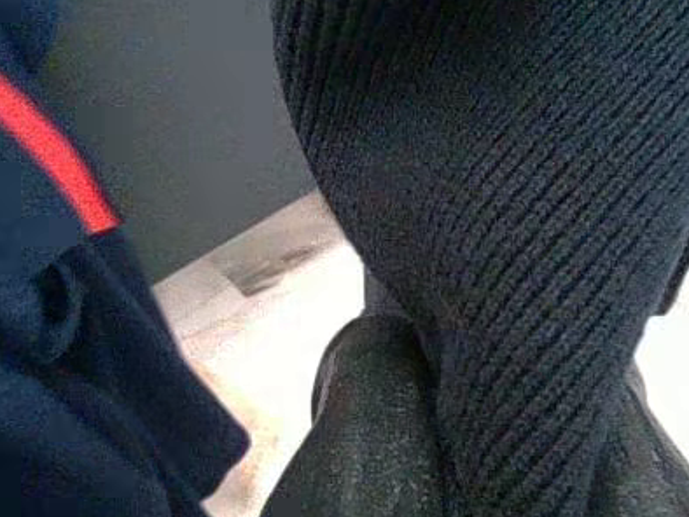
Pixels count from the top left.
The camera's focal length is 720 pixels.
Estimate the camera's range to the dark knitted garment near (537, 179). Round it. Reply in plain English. The scene depth at the dark knitted garment near (537, 179) is 2 in.
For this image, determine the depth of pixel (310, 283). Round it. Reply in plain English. Measured from the camera, pixel (310, 283) is 38 in away.
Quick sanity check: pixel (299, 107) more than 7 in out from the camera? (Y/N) N.
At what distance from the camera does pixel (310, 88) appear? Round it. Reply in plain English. Pixel (310, 88) has a depth from the camera of 3 in.
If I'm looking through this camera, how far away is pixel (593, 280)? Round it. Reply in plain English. Pixel (593, 280) is at a depth of 2 in.
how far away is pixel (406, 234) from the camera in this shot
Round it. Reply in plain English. The scene depth at pixel (406, 234) is 3 in.
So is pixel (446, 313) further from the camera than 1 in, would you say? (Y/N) Y.
